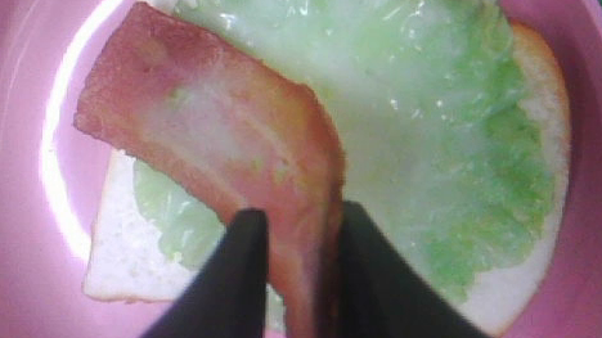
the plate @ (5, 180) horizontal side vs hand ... Left.
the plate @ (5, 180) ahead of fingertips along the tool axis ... 8.4 cm.
